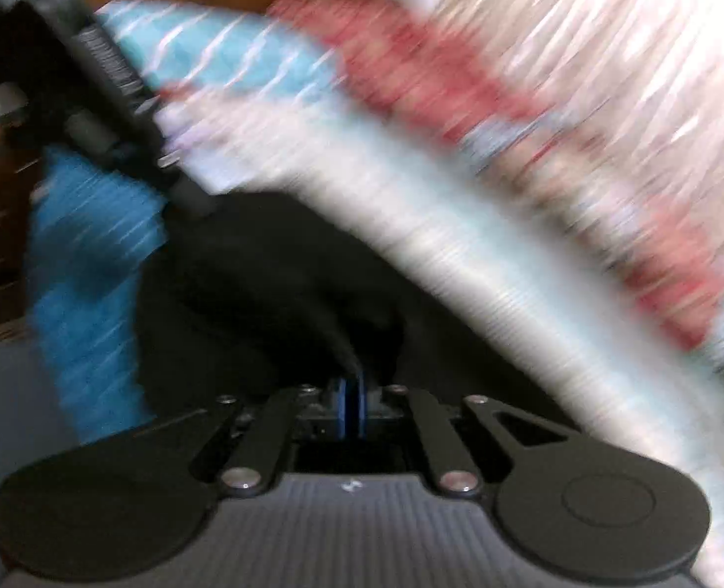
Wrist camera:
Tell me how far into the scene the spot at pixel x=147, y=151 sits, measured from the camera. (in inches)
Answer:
7.5
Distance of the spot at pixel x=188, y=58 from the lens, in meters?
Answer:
0.554
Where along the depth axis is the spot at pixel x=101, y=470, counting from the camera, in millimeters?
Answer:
50
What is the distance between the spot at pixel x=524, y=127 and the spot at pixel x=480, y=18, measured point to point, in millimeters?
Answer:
796
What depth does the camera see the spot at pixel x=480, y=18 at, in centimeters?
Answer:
116.6
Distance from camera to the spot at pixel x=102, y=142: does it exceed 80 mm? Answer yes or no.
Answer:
Yes
